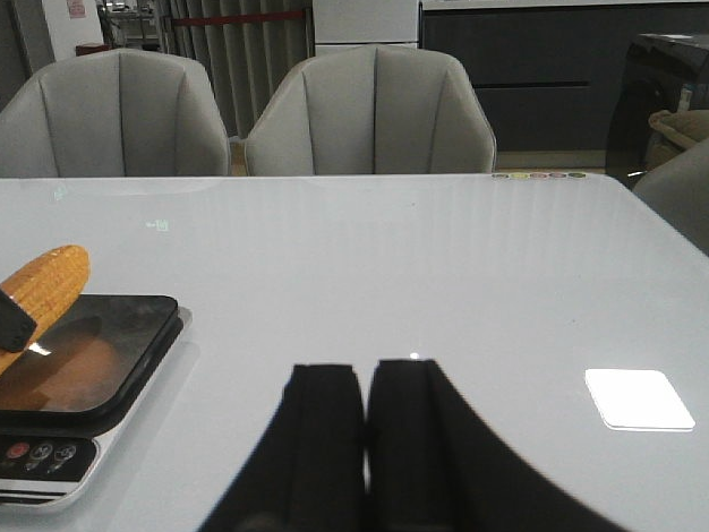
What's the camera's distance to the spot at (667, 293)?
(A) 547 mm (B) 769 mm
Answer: (A)
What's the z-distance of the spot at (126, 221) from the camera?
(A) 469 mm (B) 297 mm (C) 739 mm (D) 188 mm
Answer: (C)
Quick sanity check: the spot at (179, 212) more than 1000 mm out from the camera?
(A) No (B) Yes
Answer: (A)
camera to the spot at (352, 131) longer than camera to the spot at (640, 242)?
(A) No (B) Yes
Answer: (B)
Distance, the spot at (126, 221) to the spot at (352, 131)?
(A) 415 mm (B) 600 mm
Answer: (B)
